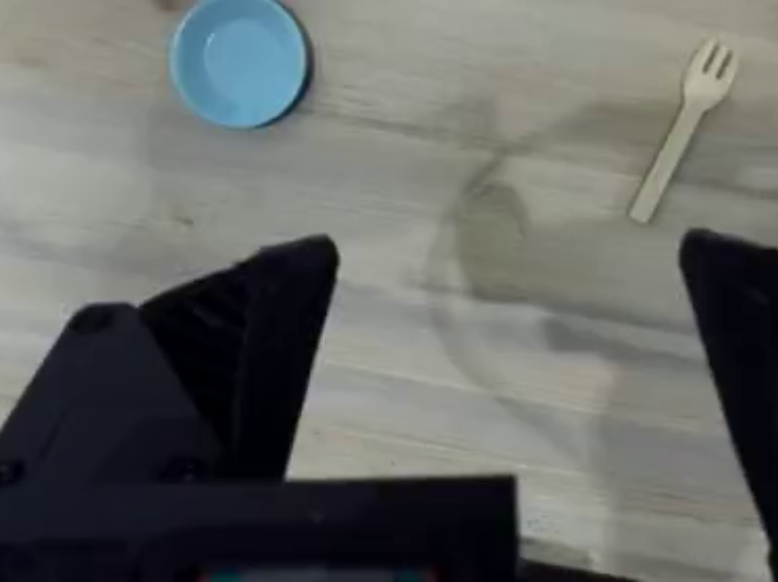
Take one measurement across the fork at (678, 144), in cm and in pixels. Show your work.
Actual size ~ 11.3 cm
Opposite edges: (644, 223), (723, 44)
Size in the image = sqrt((723 - 644)**2 + (223 - 44)**2) = 196 px
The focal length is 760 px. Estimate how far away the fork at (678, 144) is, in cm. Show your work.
Distance from the camera = focal length * actual size / size in the image = 760 * 11.3 / 196 = 43.8 cm
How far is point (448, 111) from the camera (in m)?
0.45
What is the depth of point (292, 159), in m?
0.45
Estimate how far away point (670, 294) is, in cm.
45.0
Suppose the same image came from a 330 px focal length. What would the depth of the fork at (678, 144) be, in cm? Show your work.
Distance from the camera = focal length * actual size / size in the image = 330 * 11.3 / 196 = 19.0 cm
